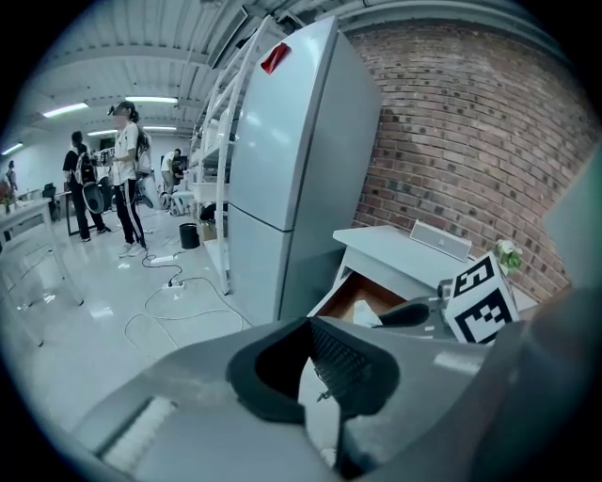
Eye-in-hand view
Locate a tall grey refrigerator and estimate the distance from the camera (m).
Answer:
(291,160), 0.366 metres
